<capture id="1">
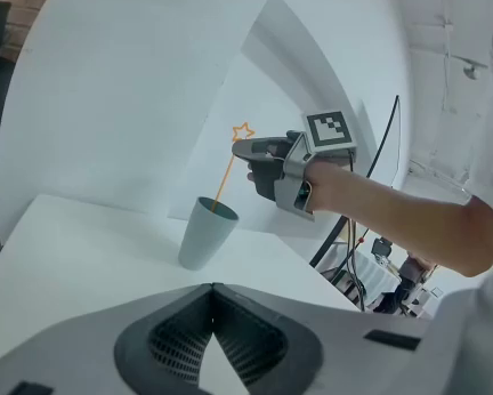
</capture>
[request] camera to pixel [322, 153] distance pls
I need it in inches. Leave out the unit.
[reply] 8.9
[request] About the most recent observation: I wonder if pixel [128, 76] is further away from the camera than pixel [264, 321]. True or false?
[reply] true
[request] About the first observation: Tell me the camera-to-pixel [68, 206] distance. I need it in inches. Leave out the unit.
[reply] 8.7
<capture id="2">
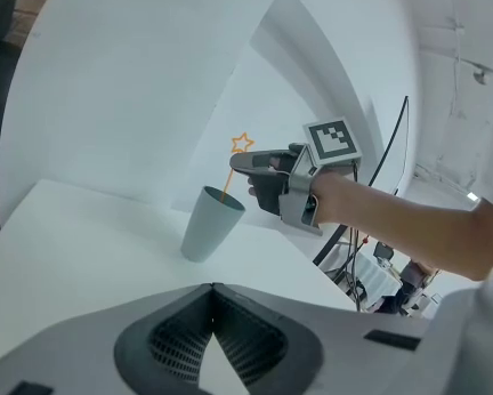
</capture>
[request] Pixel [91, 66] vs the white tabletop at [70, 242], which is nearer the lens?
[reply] white tabletop at [70, 242]
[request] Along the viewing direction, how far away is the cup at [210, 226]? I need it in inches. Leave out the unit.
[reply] 10.1
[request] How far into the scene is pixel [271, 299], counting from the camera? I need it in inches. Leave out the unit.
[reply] 3.4
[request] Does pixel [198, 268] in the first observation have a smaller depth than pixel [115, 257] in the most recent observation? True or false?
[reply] false
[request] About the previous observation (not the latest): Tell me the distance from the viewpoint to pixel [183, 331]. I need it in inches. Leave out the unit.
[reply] 2.7
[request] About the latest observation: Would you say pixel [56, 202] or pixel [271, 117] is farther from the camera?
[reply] pixel [271, 117]
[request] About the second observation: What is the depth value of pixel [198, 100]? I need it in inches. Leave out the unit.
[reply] 12.8
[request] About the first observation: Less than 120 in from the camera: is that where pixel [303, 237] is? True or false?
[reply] true
